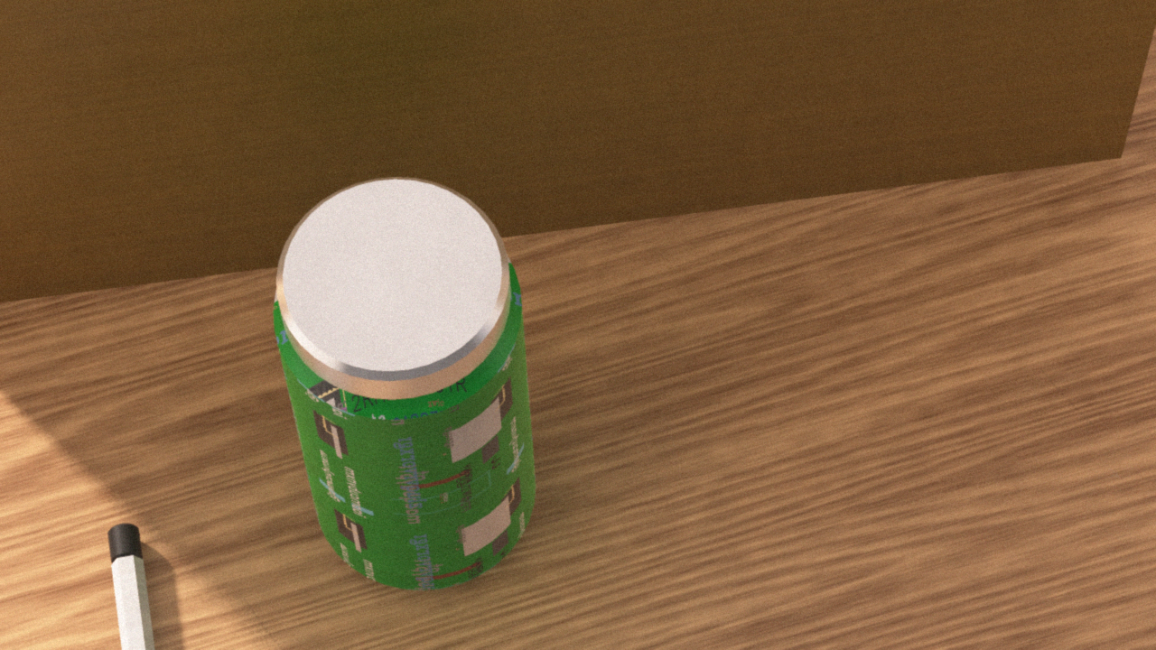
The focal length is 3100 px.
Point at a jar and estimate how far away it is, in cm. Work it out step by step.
Location: (408, 381)
Opposite edges: (289, 392), (526, 374)
Span in the image = √((526 - 289)² + (392 - 374)²) = 238 px
Real span ≈ 6.8 cm
Depth = focal length · real span / span in the image = 3100 · 6.8 / 238 = 88.6 cm
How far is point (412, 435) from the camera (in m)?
0.86
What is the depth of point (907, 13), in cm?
93.6
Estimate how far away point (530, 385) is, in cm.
99.6
